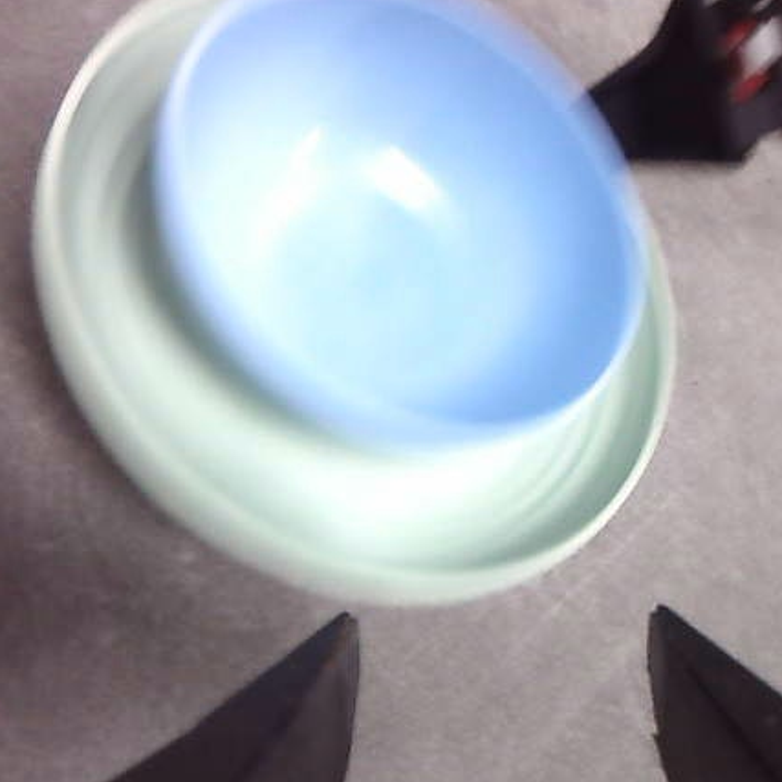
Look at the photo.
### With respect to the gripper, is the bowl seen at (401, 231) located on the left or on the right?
left

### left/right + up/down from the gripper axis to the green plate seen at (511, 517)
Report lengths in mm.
right by 1 millimeter and down by 67 millimeters

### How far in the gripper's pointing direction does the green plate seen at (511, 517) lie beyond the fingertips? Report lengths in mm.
~175 millimeters

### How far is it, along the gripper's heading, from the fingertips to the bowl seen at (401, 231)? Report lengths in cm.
~19.6 centimeters

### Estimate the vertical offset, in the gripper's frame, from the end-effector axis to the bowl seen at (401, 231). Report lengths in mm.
up by 35 millimeters

